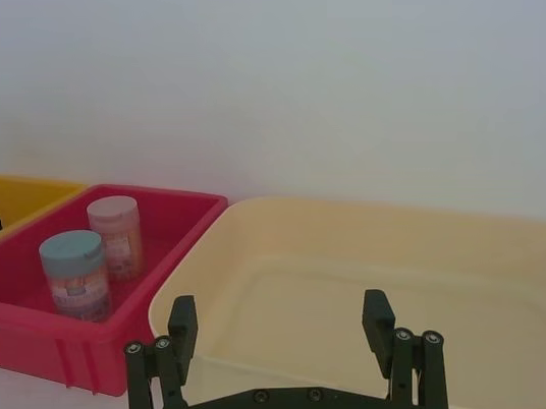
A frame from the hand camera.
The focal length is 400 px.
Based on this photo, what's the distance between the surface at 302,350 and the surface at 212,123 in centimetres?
Roughly 25 cm
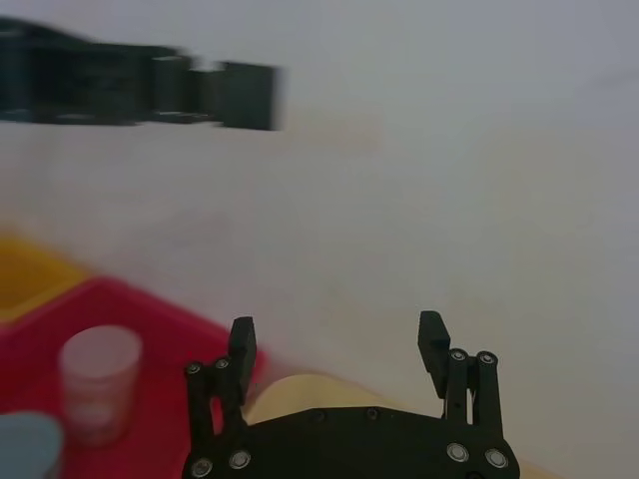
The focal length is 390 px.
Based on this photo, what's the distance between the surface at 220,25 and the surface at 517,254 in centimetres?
Roughly 25 cm
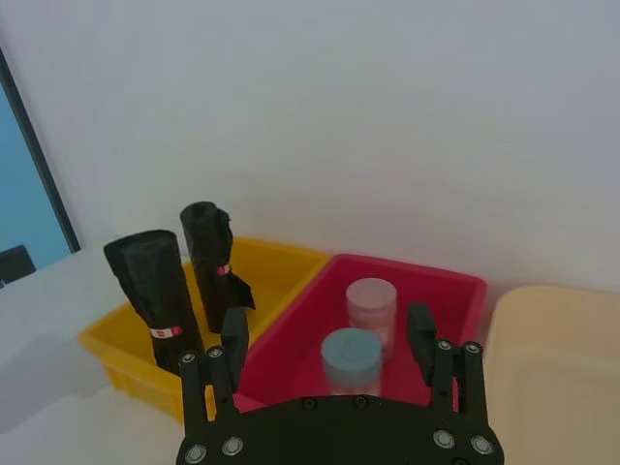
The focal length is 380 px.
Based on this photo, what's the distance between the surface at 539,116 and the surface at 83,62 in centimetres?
Roughly 62 cm
